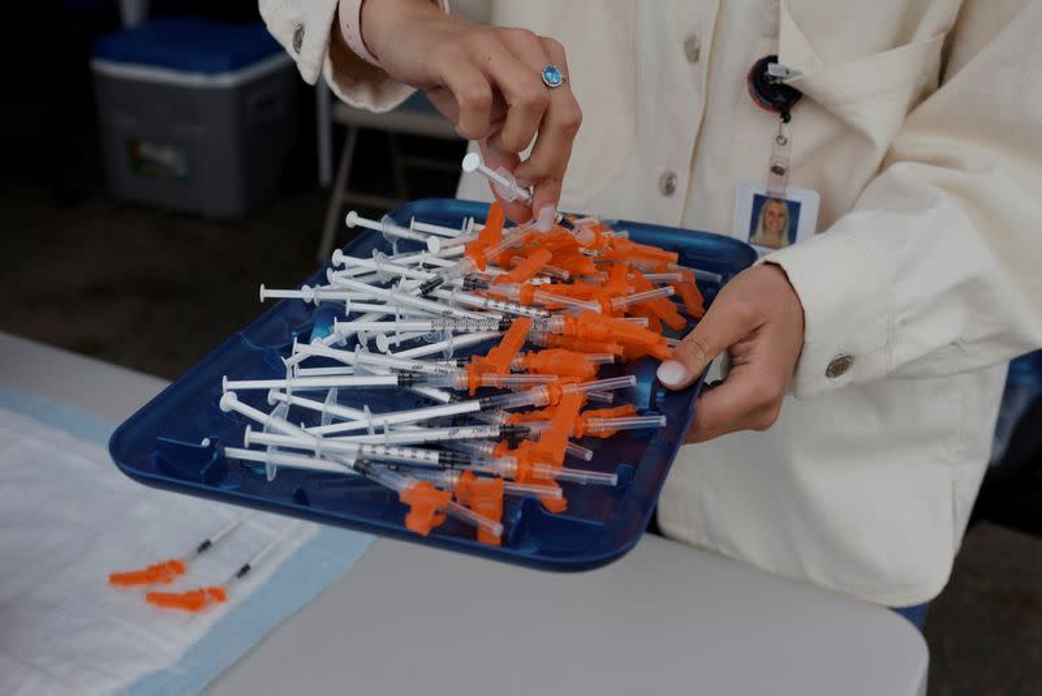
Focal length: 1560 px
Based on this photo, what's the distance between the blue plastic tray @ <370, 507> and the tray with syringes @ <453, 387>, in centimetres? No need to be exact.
roughly 12 centimetres

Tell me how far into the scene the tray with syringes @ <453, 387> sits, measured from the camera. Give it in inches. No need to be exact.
roughly 35 inches

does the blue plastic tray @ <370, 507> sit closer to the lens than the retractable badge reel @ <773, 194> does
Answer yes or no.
yes

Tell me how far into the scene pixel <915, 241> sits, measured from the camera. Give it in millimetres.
roughly 906 millimetres

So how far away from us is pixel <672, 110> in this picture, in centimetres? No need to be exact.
roughly 104 centimetres

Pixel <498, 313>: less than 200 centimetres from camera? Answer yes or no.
yes

